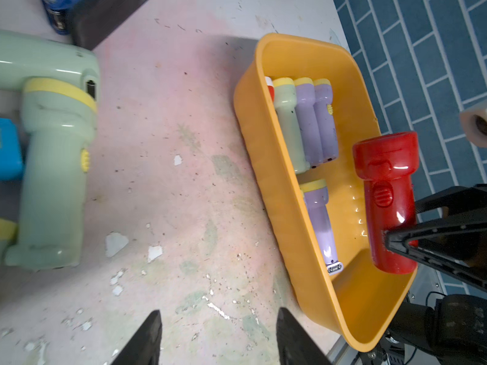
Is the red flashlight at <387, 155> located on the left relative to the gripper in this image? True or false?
False

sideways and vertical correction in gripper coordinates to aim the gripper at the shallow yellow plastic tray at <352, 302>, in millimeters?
Right: 191mm and down: 171mm

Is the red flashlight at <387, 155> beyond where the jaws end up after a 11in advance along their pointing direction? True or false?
False

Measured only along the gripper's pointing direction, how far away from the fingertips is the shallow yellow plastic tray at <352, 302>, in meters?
0.133m

